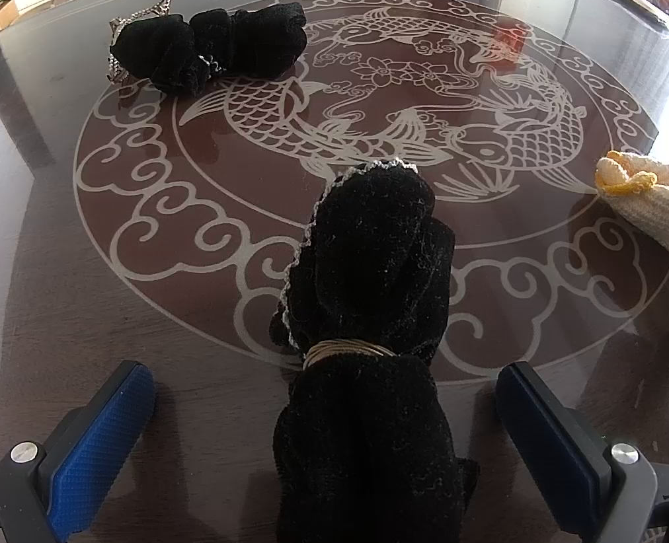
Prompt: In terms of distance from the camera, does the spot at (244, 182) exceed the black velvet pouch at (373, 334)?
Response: Yes.

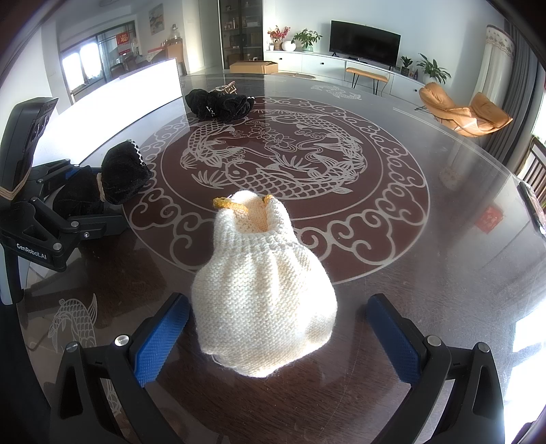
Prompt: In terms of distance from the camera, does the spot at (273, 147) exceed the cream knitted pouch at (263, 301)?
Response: Yes.

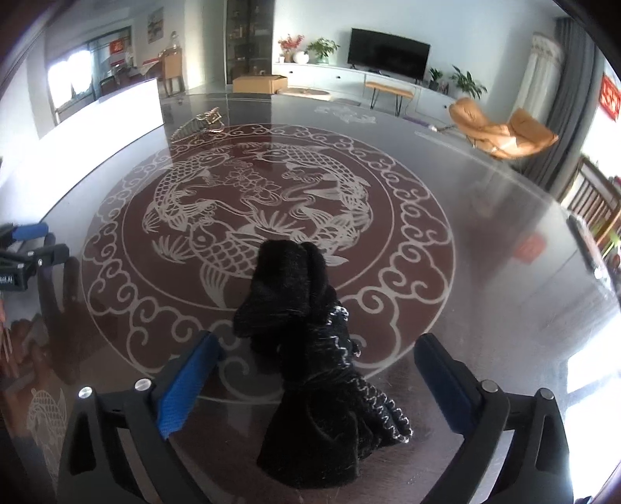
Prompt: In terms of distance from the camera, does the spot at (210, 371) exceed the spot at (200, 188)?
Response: No.

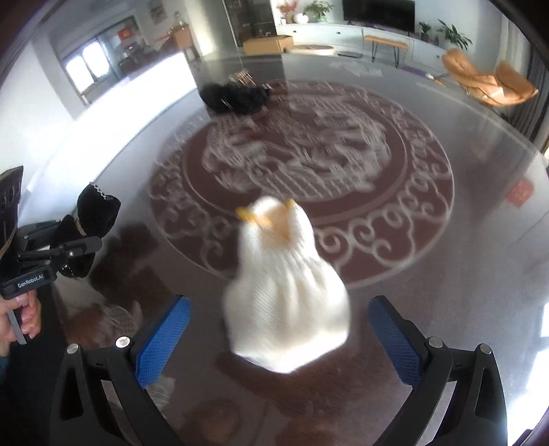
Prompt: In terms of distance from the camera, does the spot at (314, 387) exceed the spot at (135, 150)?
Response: No.

